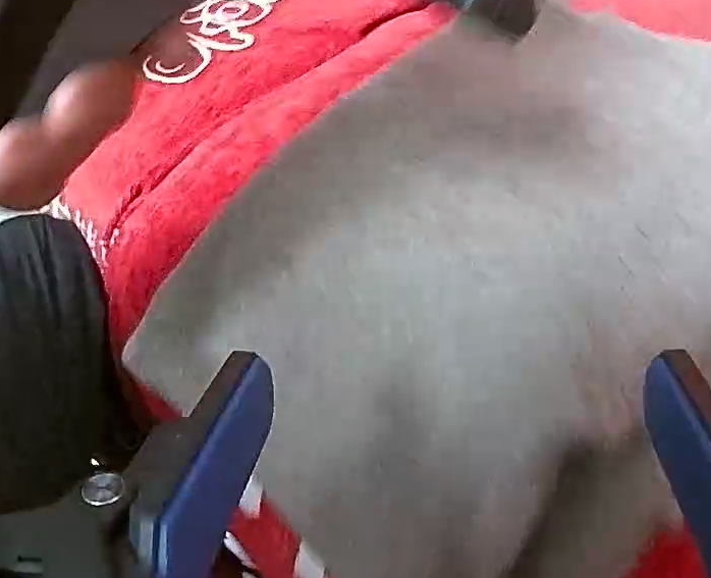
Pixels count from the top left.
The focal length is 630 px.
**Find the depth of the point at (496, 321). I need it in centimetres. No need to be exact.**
Seen from the camera, the point at (496, 321) lies at a depth of 18 centimetres.

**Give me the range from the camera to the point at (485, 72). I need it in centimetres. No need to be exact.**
From the lens, the point at (485, 72) is about 26 centimetres away.

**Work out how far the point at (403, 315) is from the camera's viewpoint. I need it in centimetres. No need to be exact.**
The point at (403, 315) appears at a camera distance of 20 centimetres.

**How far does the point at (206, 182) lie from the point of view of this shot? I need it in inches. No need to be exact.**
The point at (206, 182) appears at a camera distance of 14 inches.

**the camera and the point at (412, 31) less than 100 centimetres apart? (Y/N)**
Y

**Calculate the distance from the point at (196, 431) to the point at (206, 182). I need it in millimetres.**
Measured point to point, the point at (196, 431) and the point at (206, 182) are 290 millimetres apart.

